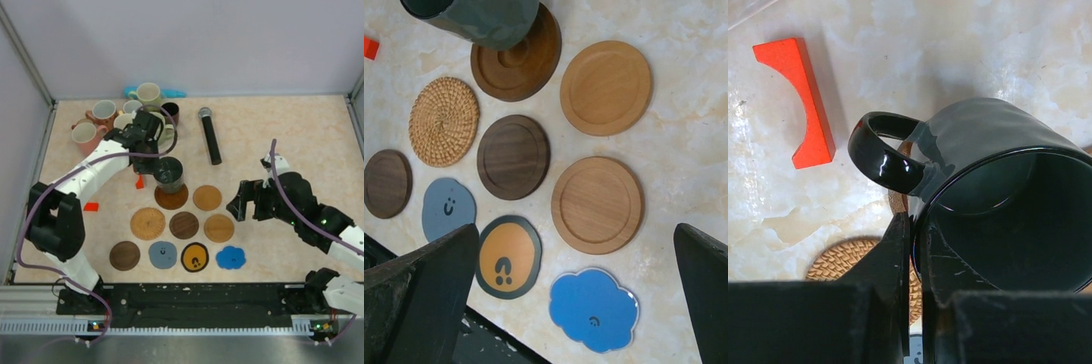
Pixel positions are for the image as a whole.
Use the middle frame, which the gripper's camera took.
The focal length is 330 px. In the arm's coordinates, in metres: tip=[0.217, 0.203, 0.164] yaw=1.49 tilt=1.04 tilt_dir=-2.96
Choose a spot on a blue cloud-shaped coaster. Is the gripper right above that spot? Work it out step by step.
Blue cloud-shaped coaster: at (593, 309)
Where the gripper would land: (648, 227)
Error right in the picture ≈ -0.054 m
Error up in the picture ≈ -0.076 m
Picture right, in the arm's axes = (cos(yaw), sin(yaw)) = (cos(1.49), sin(1.49)) = (0.081, 0.997)
Picture up, in the arm's axes = (-sin(yaw), cos(yaw)) = (-0.997, 0.081)
Move = error right × picture right + error up × picture up = -0.054 × (0.081, 0.997) + (-0.076) × (-0.997, 0.081) = (0.071, -0.060) m
Goal = tip + move = (0.217, 0.203) + (0.071, -0.060) = (0.288, 0.143) m
Length of the move = √(0.071² + (-0.060)²) = 0.093 m
Lined up (within 0.02 m)? 0.093 ≥ 0.02, so no
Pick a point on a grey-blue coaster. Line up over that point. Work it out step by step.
Grey-blue coaster: at (450, 209)
Where the gripper would land: (648, 227)
Error right in the picture ≈ -0.229 m
Error up in the picture ≈ 0.019 m
Picture right, in the arm's axes = (cos(yaw), sin(yaw)) = (cos(1.49), sin(1.49)) = (0.081, 0.997)
Picture up, in the arm's axes = (-sin(yaw), cos(yaw)) = (-0.997, 0.081)
Move = error right × picture right + error up × picture up = -0.229 × (0.081, 0.997) + 0.019 × (-0.997, 0.081) = (-0.037, -0.227) m
Goal = tip + move = (0.217, 0.203) + (-0.037, -0.227) = (0.180, -0.024) m
Length of the move = √((-0.037)² + (-0.227)²) = 0.230 m
Lined up to begin with (within 0.02 m)? 0.230 ≥ 0.02, so no
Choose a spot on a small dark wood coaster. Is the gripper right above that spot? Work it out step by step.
Small dark wood coaster: at (387, 183)
Where the gripper would land: (648, 227)
Error right in the picture ≈ -0.333 m
Error up in the picture ≈ 0.053 m
Picture right, in the arm's axes = (cos(yaw), sin(yaw)) = (cos(1.49), sin(1.49)) = (0.081, 0.997)
Picture up, in the arm's axes = (-sin(yaw), cos(yaw)) = (-0.997, 0.081)
Move = error right × picture right + error up × picture up = -0.333 × (0.081, 0.997) + 0.053 × (-0.997, 0.081) = (-0.080, -0.328) m
Goal = tip + move = (0.217, 0.203) + (-0.080, -0.328) = (0.137, -0.125) m
Length of the move = √((-0.080)² + (-0.328)²) = 0.338 m
Lined up (within 0.02 m)? 0.338 ≥ 0.02, so no
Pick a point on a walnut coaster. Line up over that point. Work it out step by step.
Walnut coaster: at (514, 158)
Where the gripper would land: (648, 227)
Error right in the picture ≈ -0.137 m
Error up in the picture ≈ 0.070 m
Picture right, in the arm's axes = (cos(yaw), sin(yaw)) = (cos(1.49), sin(1.49)) = (0.081, 0.997)
Picture up, in the arm's axes = (-sin(yaw), cos(yaw)) = (-0.997, 0.081)
Move = error right × picture right + error up × picture up = -0.137 × (0.081, 0.997) + 0.070 × (-0.997, 0.081) = (-0.081, -0.131) m
Goal = tip + move = (0.217, 0.203) + (-0.081, -0.131) = (0.136, 0.072) m
Length of the move = √((-0.081)² + (-0.131)²) = 0.154 m
Lined up to begin with (within 0.02 m)? 0.154 ≥ 0.02, so no
